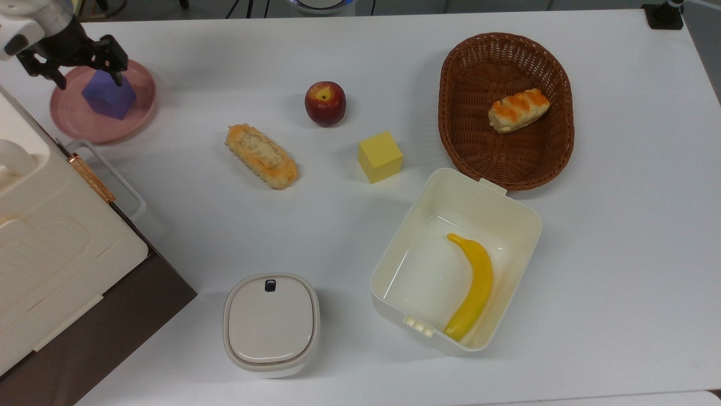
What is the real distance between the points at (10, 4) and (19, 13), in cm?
1.5
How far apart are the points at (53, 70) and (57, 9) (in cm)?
15.4
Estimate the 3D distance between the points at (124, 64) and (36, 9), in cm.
17.1
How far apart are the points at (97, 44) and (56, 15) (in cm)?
9.9
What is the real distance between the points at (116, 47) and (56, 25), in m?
0.113
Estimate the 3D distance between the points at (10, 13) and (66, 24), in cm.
7.6
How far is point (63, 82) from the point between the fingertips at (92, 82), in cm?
4.4
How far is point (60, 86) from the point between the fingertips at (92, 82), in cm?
4.9
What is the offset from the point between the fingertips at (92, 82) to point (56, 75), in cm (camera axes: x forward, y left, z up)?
-3.6, 3.9, 0.3
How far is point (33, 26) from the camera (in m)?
0.655
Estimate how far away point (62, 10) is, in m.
0.673
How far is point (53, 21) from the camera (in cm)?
66.9
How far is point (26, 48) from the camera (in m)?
0.754
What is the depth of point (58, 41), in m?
0.707
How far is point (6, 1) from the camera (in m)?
0.620
